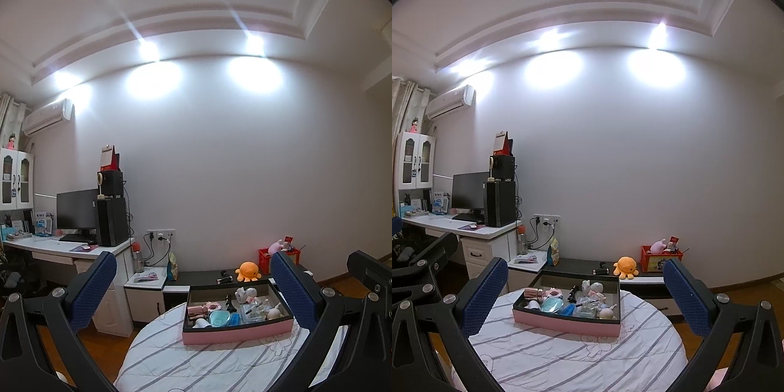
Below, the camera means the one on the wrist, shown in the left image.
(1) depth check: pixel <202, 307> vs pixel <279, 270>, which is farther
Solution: pixel <202, 307>
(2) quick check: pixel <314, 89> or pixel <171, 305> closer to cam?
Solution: pixel <171, 305>
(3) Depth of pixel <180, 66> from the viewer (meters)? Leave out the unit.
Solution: 1.6
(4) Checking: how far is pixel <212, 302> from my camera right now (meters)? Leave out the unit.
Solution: 0.5
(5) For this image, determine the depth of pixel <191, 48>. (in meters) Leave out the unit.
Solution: 1.5
